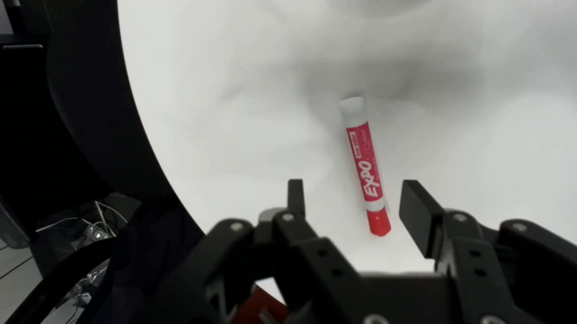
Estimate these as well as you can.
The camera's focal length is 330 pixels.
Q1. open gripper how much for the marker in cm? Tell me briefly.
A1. Just about 1.8cm.

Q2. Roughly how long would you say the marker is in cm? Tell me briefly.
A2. Estimated 13.5cm.

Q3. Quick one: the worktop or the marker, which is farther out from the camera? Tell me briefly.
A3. Farther: the worktop

